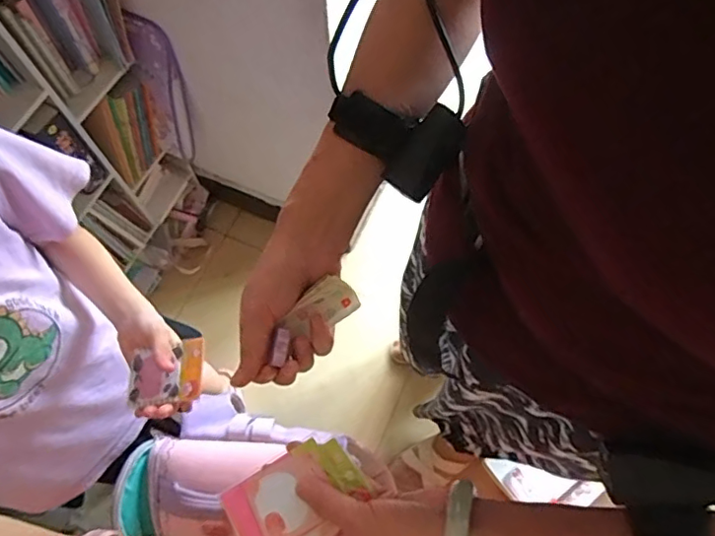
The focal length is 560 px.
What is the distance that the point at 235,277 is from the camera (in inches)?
59.48

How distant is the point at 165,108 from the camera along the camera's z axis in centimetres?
111.0

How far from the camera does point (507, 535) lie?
35.3 centimetres

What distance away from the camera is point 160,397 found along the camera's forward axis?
1.655ft

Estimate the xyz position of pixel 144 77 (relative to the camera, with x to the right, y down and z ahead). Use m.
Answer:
(-0.417, -0.373, 1.055)

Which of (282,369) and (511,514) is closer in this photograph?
(511,514)

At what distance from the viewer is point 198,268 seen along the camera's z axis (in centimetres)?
147.9

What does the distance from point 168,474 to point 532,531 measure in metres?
0.493

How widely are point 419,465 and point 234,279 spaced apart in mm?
666

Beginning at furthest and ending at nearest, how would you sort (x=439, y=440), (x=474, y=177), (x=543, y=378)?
(x=439, y=440), (x=543, y=378), (x=474, y=177)

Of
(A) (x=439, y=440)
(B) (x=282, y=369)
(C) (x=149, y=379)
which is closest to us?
(B) (x=282, y=369)

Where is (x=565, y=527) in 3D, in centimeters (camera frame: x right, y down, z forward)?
(12.6, 15.8, 35.7)

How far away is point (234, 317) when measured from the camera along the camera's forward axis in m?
1.410

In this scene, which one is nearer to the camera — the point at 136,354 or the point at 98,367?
the point at 136,354

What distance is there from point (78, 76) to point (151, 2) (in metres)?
0.221

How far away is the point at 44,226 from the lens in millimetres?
531

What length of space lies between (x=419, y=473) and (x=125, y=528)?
712 mm

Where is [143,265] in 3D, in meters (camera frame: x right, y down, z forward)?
(-0.559, -0.007, 1.430)

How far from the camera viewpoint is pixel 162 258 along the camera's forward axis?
1.424 meters

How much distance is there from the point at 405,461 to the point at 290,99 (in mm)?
823

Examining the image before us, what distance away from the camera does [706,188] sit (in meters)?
0.259

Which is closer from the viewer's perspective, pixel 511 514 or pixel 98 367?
pixel 511 514

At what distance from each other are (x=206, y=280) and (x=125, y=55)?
641mm
